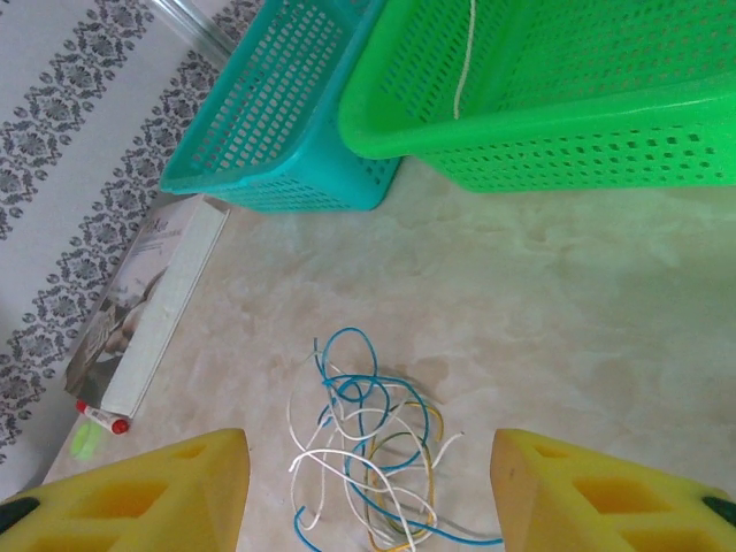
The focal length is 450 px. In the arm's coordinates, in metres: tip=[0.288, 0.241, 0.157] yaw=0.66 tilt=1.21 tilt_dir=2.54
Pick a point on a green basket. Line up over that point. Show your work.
Green basket: at (606, 129)
Where the gripper would land: (596, 533)
Error right in the picture ≈ 0.066 m
Error up in the picture ≈ 0.112 m
Picture right, in the arm's axes = (cos(yaw), sin(yaw)) = (cos(0.66), sin(0.66)) = (0.790, 0.613)
Picture up, in the arm's axes = (-sin(yaw), cos(yaw)) = (-0.613, 0.790)
Move = error right × picture right + error up × picture up = 0.066 × (0.790, 0.613) + 0.112 × (-0.613, 0.790) = (-0.017, 0.129) m
Target = tip + move = (0.288, 0.241) + (-0.017, 0.129) = (0.271, 0.370) m
Length of the move = √((-0.017)² + 0.129²) = 0.130 m
Already lined up (within 0.02 m)? 0.130 ≥ 0.02, so no
